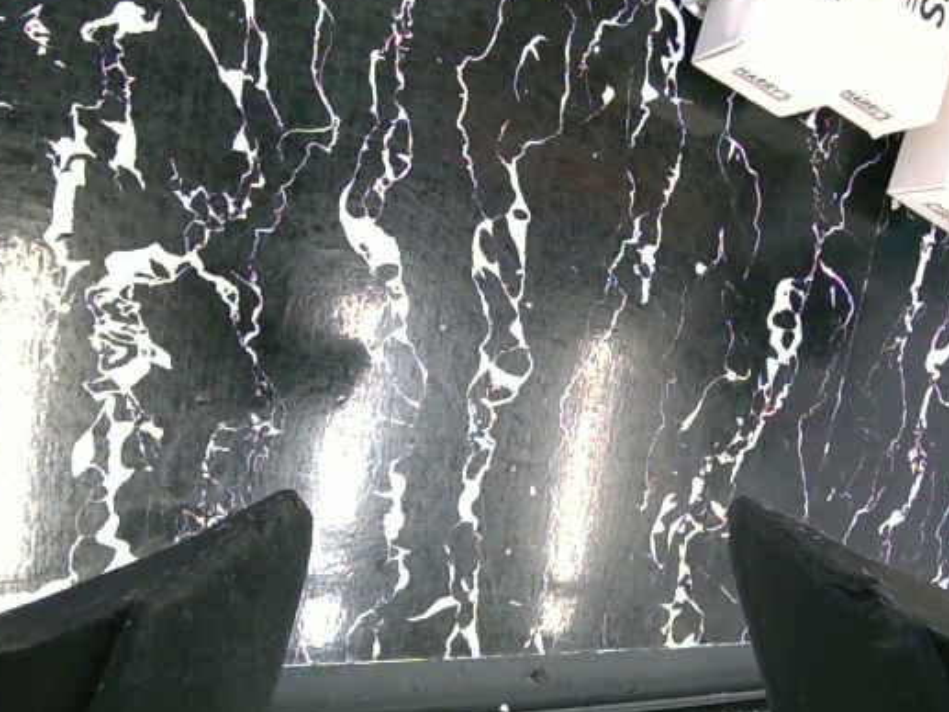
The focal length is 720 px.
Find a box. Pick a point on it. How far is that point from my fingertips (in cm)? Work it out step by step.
Where the fingertips would meet: at (523, 512), depth ≈ 14.9 cm
Box: at (777, 37), depth ≈ 27.9 cm
Forward = object depth - fingertip depth = 27.9 - 14.9 = 13.0 cm
Right of the fingertips ≈ 9.8 cm
Down from the fingertips ≈ -17.0 cm
Straight-line distance = √(forward² + right² + down²) = √(13.0² + 9.8² + (-17.0)²) = 23.5 cm
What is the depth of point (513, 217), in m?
0.297
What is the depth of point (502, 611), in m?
0.332
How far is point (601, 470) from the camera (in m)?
0.340
